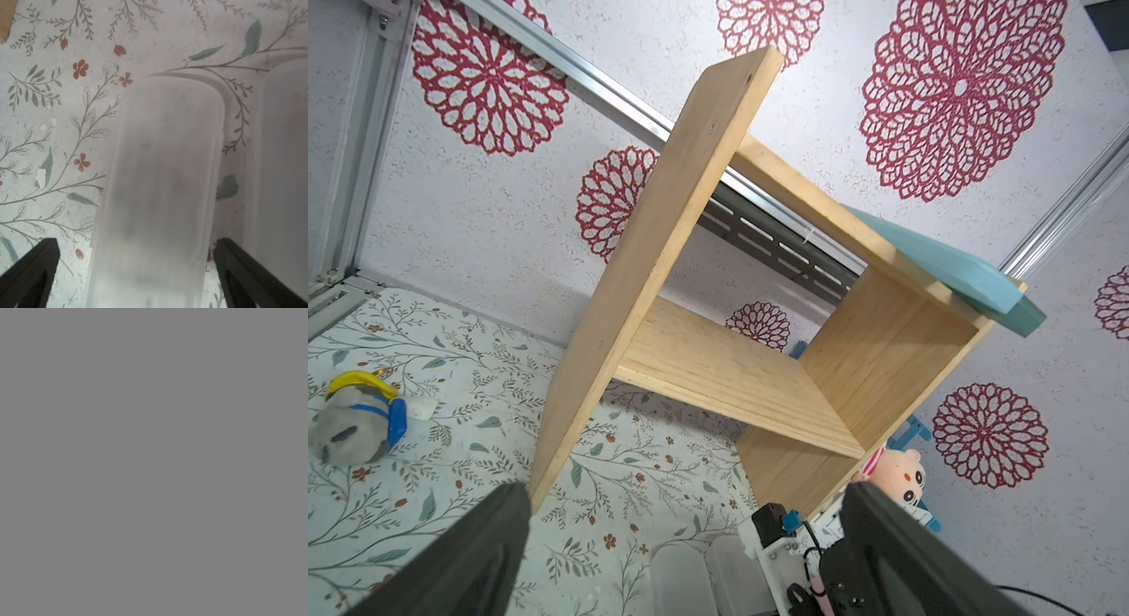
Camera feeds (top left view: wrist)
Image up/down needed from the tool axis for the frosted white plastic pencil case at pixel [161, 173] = up
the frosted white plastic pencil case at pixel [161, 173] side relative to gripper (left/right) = right
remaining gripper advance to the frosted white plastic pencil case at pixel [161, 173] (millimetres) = 50
